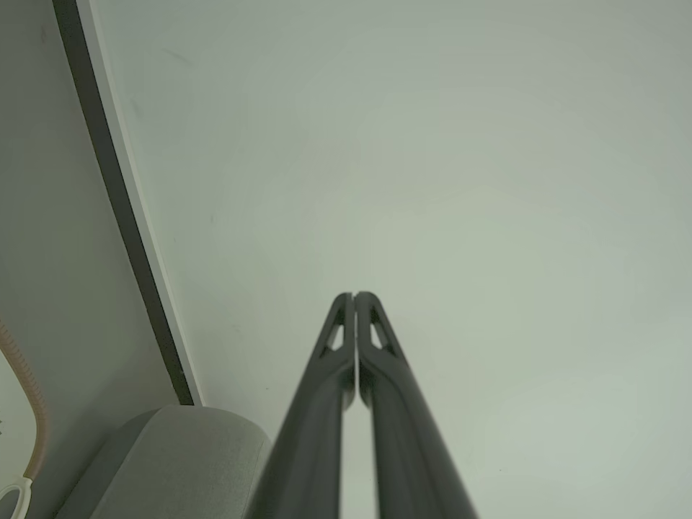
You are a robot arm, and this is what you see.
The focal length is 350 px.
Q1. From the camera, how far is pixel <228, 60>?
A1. 580 mm.

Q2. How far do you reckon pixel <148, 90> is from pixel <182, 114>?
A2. 66 mm.

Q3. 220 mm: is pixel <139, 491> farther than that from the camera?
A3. Yes.

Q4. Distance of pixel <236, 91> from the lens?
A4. 601 mm.

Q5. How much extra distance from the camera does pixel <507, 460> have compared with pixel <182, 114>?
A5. 400 mm.

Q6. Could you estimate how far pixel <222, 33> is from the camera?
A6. 563 mm.

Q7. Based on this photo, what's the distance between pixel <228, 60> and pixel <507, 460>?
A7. 1238 mm.

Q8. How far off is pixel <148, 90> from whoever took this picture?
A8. 606 mm.

